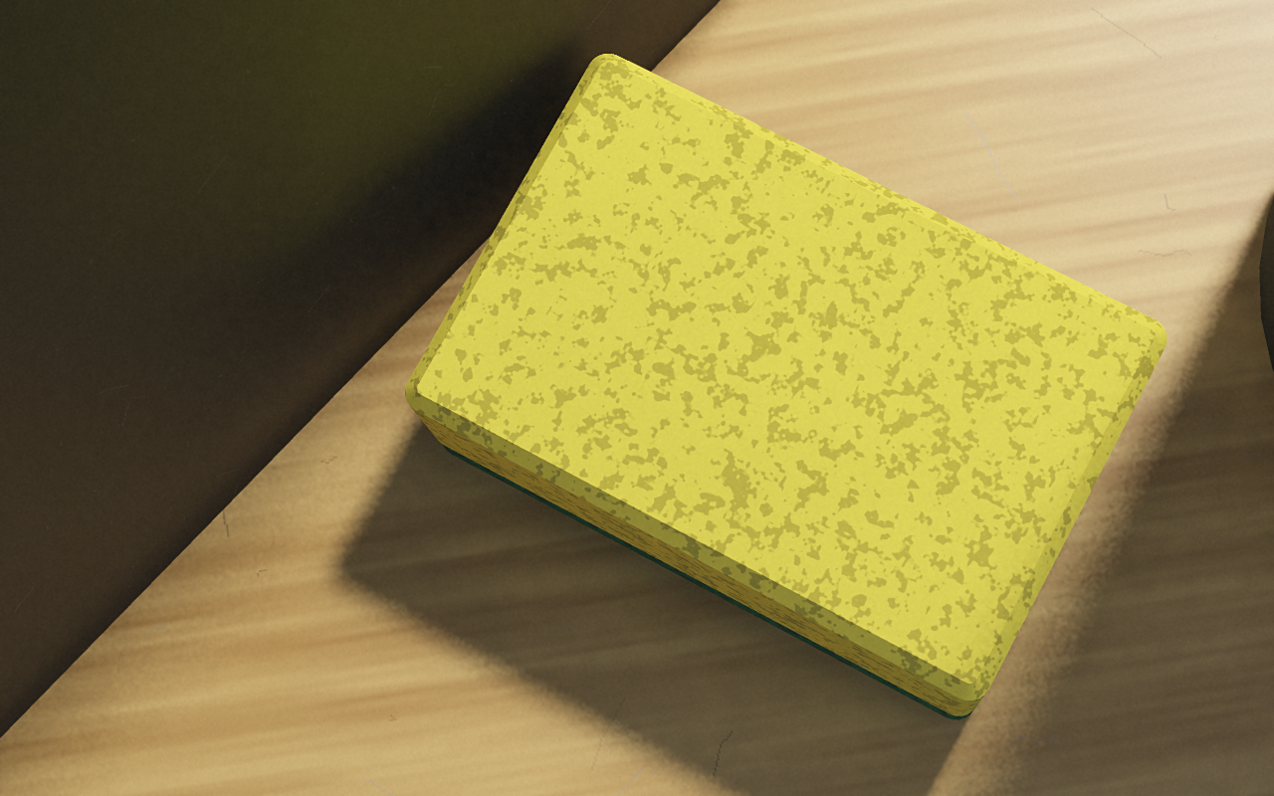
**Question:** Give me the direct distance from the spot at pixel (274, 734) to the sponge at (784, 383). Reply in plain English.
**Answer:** I get 9.4 centimetres.

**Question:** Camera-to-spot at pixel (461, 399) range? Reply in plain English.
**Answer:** Depth: 31.1 centimetres.

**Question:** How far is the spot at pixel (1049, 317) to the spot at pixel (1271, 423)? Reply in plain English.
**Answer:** Approximately 5.0 centimetres.

